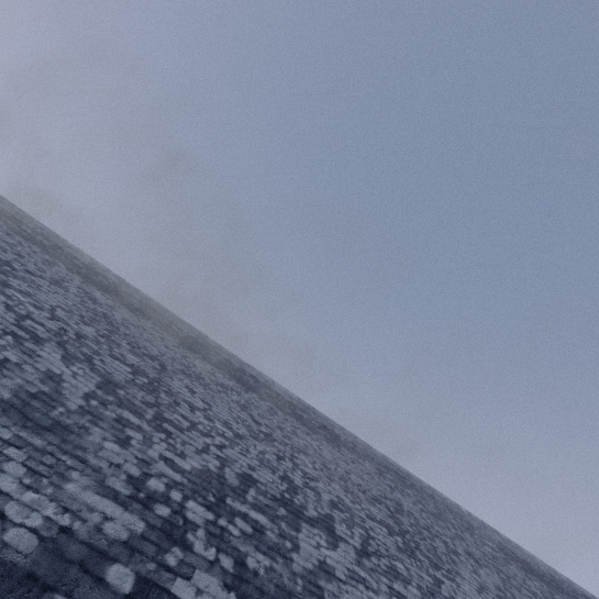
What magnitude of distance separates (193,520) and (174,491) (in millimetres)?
559

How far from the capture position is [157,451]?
6.08 meters

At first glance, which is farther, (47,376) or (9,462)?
(47,376)

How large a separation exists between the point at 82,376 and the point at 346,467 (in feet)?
24.2

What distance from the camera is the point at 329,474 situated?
9.09 meters

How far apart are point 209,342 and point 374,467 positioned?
682 centimetres

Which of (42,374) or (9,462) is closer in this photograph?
(9,462)

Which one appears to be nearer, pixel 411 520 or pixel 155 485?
pixel 155 485

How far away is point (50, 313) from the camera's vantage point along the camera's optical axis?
7756 mm

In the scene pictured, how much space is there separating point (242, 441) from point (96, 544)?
408cm

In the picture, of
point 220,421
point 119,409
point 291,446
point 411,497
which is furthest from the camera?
point 411,497

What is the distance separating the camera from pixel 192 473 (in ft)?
20.1

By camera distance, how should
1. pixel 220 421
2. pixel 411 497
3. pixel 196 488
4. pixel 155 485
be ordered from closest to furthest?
pixel 155 485 < pixel 196 488 < pixel 220 421 < pixel 411 497

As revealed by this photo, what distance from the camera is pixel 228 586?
4.61m

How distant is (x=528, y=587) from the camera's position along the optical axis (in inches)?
406

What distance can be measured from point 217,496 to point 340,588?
8.55 ft

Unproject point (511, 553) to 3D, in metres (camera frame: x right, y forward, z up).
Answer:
(7.41, 11.92, -8.92)

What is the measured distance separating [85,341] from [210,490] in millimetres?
4336

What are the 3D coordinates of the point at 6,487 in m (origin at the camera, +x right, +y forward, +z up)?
(-3.48, 4.05, -2.24)

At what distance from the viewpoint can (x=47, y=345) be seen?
6.77m

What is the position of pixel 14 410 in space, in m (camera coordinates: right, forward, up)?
(-4.17, 5.06, -1.65)

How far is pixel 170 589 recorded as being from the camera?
4.15 m

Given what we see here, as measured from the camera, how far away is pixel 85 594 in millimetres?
3597
